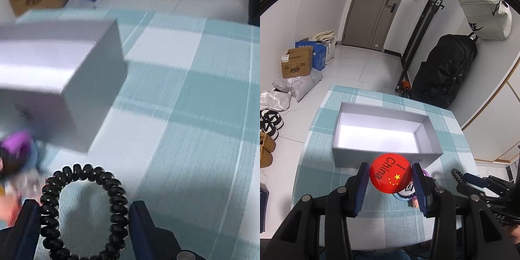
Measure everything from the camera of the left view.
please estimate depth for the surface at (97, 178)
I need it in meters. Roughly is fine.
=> I'd say 0.13 m.
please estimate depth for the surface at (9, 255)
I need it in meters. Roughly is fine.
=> I'd say 0.07 m.
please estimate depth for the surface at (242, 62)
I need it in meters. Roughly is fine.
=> I'd say 0.25 m.
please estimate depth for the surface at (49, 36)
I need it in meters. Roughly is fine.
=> I'd say 0.24 m.
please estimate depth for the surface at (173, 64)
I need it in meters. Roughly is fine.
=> I'd say 0.26 m.
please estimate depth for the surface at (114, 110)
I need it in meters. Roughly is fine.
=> I'd say 0.22 m.
